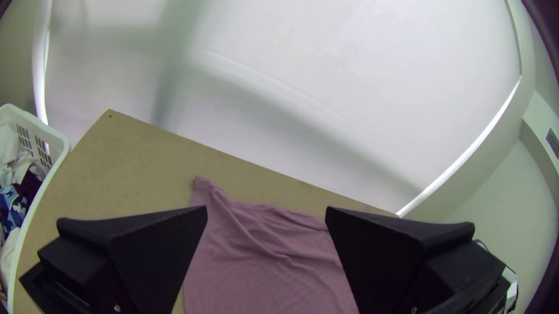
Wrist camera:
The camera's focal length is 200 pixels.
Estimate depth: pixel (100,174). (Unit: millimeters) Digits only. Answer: 286
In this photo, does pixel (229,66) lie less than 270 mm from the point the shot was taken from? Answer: no
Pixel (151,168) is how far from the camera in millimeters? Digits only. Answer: 364
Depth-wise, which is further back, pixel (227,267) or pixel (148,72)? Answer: pixel (148,72)
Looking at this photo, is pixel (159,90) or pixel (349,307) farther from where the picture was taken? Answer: pixel (159,90)
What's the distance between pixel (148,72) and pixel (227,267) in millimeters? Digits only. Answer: 480
